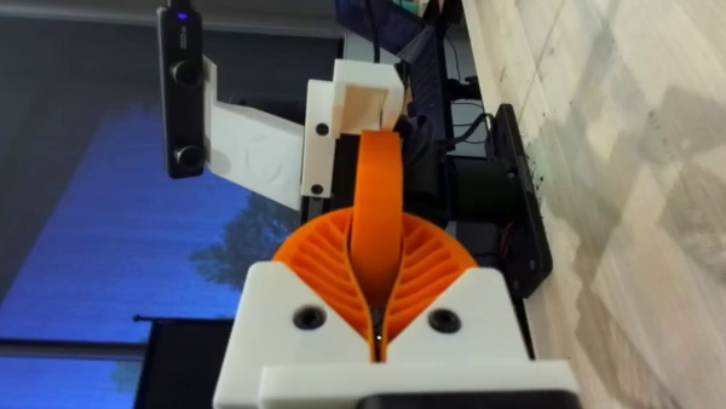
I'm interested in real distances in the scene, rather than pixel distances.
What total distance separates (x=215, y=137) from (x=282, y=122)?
0.141 feet

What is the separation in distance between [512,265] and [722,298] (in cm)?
22.2

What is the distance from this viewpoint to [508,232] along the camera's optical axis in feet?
1.421

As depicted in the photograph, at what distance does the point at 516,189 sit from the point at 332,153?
0.755 feet

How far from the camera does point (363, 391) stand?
0.071m

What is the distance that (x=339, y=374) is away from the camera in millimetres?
72

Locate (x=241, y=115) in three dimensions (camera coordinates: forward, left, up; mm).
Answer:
(270, 74, 55)

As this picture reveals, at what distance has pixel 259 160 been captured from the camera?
11.04 inches

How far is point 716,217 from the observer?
0.683ft

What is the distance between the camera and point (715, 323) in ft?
0.676

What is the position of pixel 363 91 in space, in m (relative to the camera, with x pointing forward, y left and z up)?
(0.203, 0.000, 0.052)

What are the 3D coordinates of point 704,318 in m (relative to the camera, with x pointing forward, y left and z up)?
(0.212, -0.163, -0.055)

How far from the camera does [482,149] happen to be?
575mm

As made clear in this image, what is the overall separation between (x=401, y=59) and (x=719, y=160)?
29.91 inches

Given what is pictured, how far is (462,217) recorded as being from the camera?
0.423 meters

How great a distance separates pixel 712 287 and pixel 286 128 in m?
0.237

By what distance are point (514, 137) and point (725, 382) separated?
28.6 centimetres

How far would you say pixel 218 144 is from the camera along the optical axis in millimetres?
278
